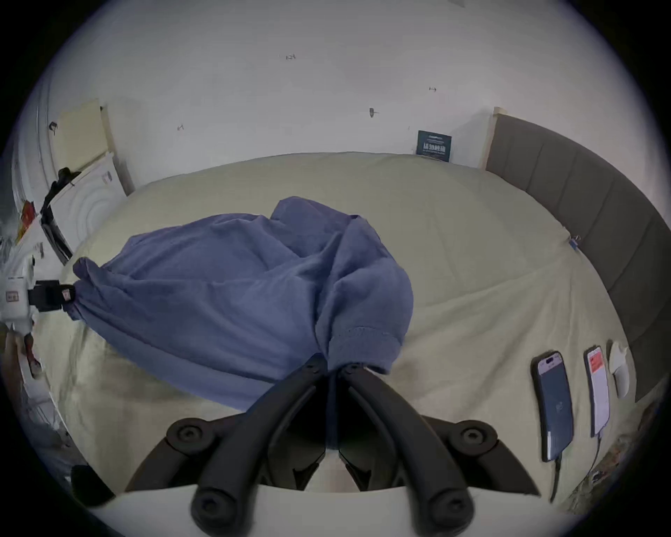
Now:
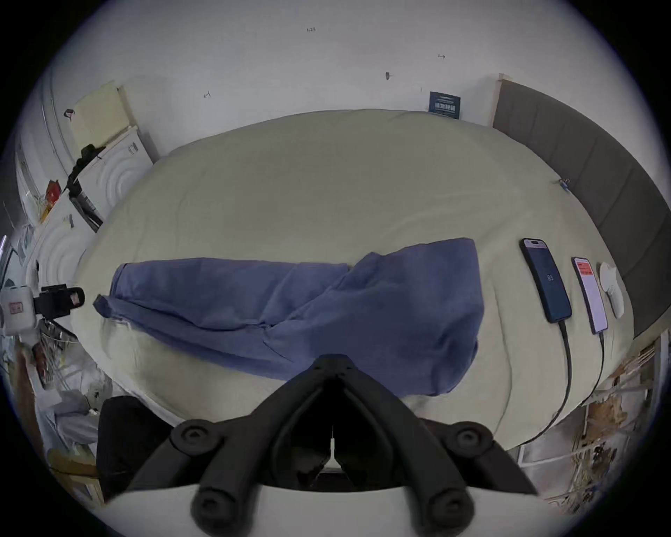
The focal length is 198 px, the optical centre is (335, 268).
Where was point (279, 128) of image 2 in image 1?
[245, 176]
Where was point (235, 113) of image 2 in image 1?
[208, 151]
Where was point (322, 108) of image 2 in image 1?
[299, 150]
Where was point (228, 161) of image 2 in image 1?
[177, 220]
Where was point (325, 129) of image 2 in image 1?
[292, 180]
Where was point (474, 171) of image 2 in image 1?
[478, 248]
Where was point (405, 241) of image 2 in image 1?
hidden
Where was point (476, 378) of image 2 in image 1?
out of view
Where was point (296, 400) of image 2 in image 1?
on the gripper
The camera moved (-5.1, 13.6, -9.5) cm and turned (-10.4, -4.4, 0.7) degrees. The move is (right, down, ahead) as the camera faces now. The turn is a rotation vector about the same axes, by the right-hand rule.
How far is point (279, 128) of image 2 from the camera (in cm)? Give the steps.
Same point in image 1: (245, 176)
Lens distortion: too large to triangulate
Depth ≈ 64.3 cm
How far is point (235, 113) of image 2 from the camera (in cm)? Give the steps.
Same point in image 1: (208, 151)
Lens distortion: too large to triangulate
Depth ≈ 80.1 cm
